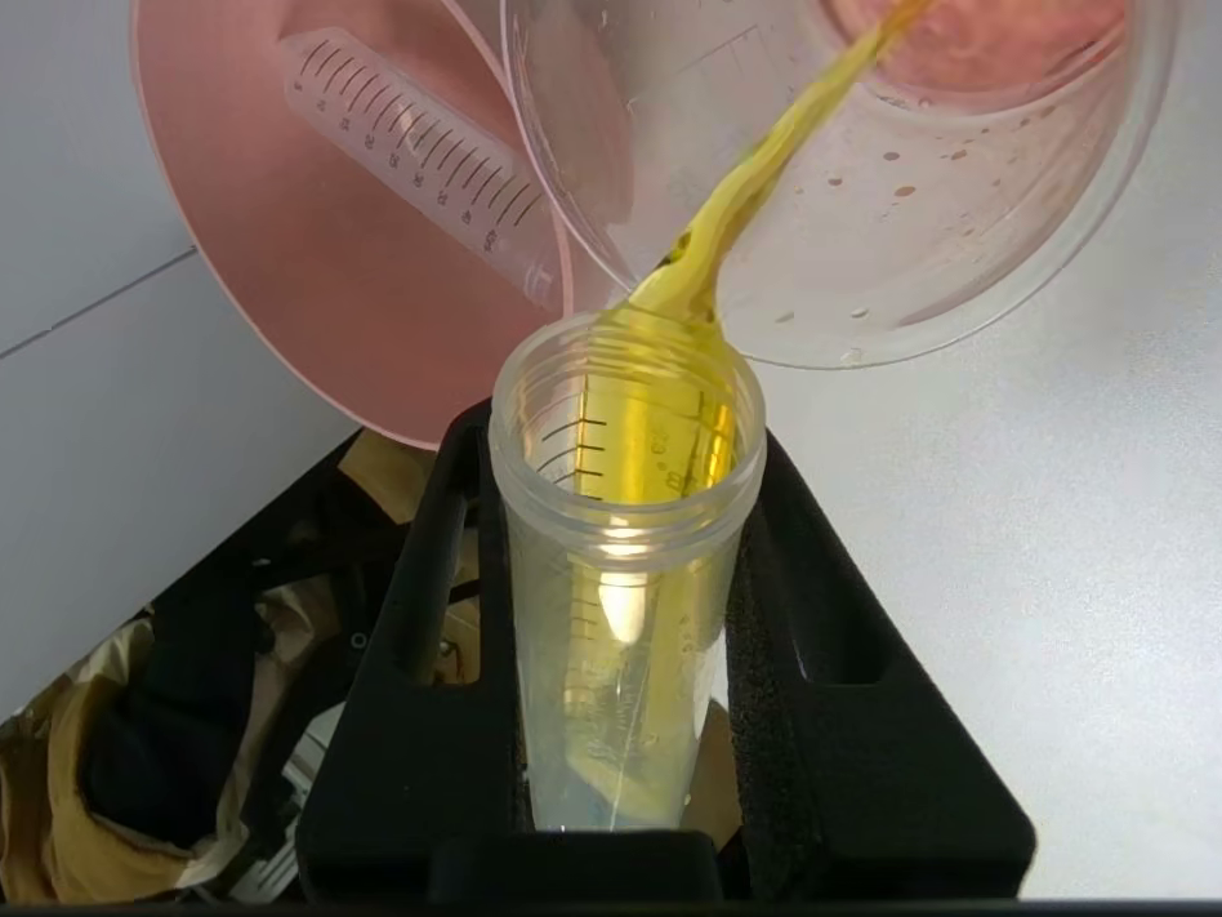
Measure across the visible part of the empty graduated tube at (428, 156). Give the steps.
Real size: about 2.8 cm
Edge pixels: (398, 195), (462, 116)
Apparent size = sqrt((462 - 398)^2 + (195 - 116)^2) = 102 px
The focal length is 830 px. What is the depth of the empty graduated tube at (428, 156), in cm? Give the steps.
Distance from the camera = focal length * real size / apparent size = 830 * 2.8 / 102 = 22.8 cm
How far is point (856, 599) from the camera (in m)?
0.09
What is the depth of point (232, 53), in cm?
23.9
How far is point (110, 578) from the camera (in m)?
0.62
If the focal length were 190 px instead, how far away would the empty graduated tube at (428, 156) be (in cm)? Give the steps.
Distance from the camera = focal length * real size / apparent size = 190 * 2.8 / 102 = 5.2 cm
